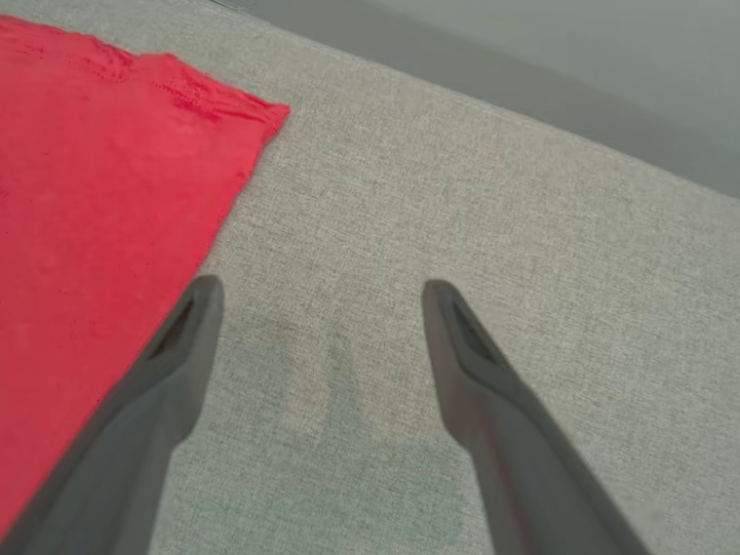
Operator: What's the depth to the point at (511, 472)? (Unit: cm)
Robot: 7.5 centimetres
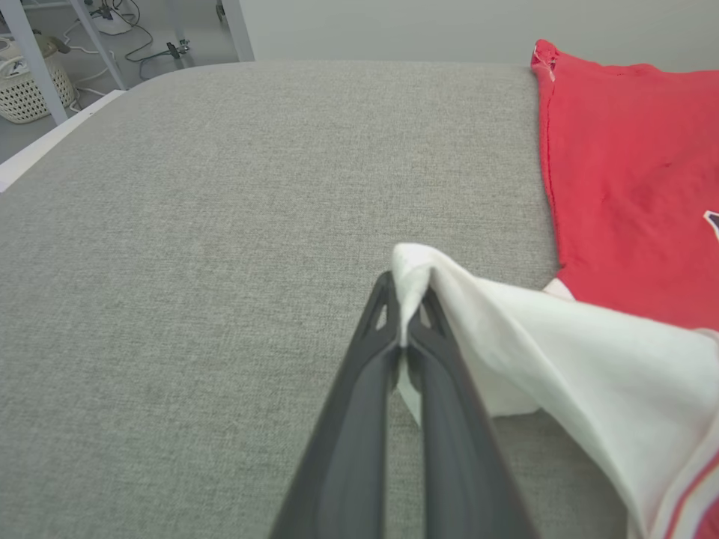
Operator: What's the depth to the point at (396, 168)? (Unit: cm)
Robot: 22.0 centimetres
